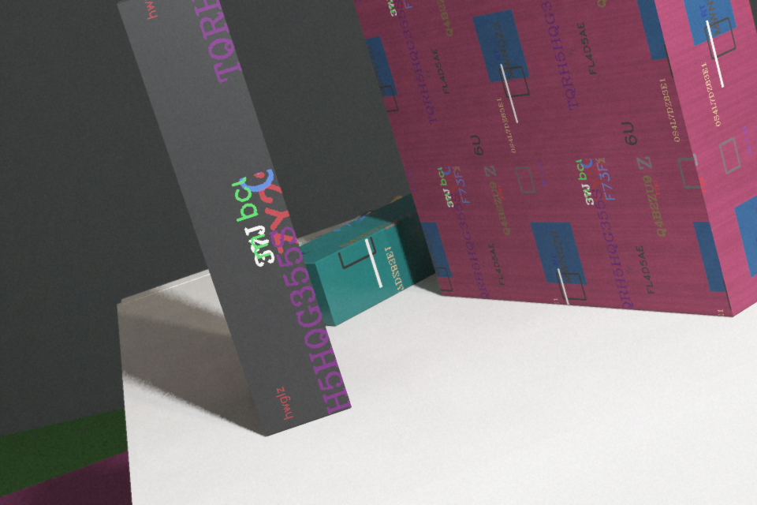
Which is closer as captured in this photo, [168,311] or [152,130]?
[168,311]

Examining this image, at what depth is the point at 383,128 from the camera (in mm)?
3749

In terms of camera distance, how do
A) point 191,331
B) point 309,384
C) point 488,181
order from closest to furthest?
point 309,384, point 488,181, point 191,331

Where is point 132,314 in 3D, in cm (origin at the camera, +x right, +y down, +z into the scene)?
(-16.4, 4.1, 87.0)

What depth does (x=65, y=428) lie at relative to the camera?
13.662ft

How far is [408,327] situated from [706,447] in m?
0.217

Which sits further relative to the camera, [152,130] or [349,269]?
[152,130]

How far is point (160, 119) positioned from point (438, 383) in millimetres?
162

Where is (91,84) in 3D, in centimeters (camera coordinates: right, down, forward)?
(-85.5, -49.9, 388.2)

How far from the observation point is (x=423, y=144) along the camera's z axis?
652 millimetres

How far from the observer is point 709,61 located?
520 millimetres

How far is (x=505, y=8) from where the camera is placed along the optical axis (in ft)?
1.863

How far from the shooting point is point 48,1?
3.832 meters

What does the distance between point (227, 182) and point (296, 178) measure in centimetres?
331.6

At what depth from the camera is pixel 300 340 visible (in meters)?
0.555

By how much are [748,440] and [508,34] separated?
0.208 metres

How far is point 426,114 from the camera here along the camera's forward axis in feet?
2.100
